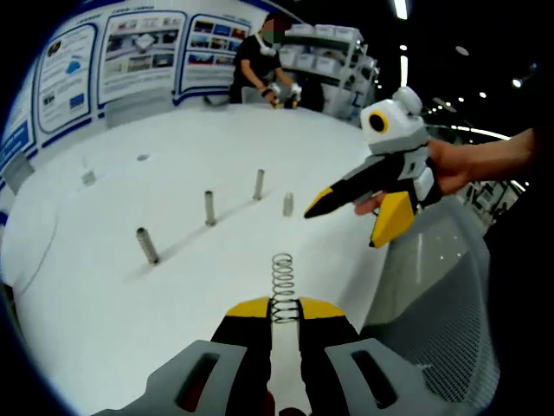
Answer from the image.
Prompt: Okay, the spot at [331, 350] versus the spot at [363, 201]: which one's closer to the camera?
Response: the spot at [331, 350]

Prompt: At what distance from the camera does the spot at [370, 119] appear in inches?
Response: about 6.9 inches

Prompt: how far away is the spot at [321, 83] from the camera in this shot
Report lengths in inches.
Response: about 77.6 inches

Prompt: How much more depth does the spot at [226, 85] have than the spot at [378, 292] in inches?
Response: about 72.6 inches

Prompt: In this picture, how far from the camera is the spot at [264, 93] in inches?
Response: about 44.2 inches

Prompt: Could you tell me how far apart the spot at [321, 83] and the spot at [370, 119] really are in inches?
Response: about 96.3 inches

